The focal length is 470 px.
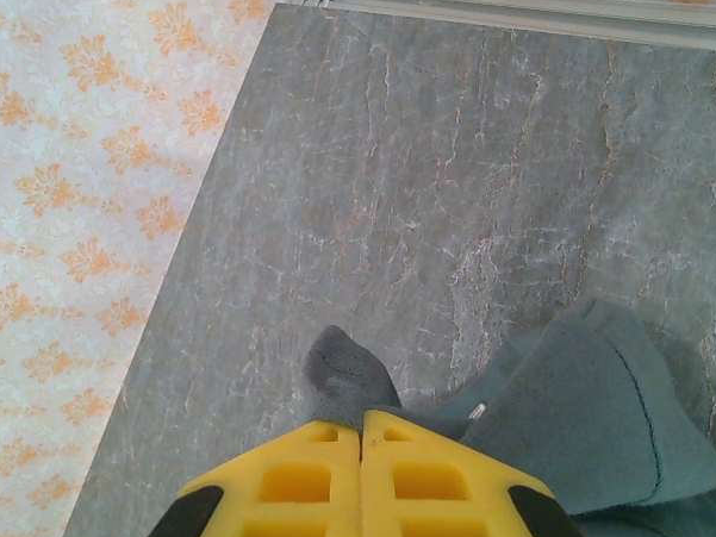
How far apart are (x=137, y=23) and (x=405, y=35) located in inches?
11.17

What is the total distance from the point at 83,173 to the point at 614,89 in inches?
20.27

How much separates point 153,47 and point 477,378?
1.548 feet

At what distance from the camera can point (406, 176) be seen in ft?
1.278

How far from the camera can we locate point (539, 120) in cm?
32.3

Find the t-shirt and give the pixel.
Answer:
(597, 418)

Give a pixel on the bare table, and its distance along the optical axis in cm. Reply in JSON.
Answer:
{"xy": [454, 156], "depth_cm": 36.3}

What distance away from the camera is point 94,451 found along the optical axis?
679 millimetres

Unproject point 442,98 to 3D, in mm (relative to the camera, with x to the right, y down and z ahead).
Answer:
(70, -140, 379)

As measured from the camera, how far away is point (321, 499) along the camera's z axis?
7.3cm

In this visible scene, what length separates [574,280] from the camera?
0.958 feet

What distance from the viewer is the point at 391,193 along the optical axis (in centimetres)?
39.7

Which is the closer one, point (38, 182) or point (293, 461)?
point (293, 461)

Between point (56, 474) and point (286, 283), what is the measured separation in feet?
1.593

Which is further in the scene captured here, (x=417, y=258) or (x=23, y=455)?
(x=23, y=455)

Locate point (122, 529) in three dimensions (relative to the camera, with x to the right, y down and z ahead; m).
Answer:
(-0.297, 0.329, 0.591)

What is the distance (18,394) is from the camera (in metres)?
0.574

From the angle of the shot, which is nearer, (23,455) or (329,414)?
(329,414)

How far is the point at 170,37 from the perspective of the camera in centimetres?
50.5
